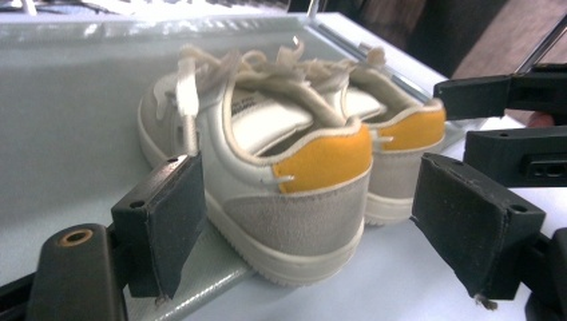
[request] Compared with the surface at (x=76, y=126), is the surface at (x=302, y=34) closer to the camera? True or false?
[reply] False.
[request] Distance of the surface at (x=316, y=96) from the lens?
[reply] 13.8 centimetres.
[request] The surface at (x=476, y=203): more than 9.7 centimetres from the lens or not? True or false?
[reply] False.
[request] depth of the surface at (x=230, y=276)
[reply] 13.5 centimetres.
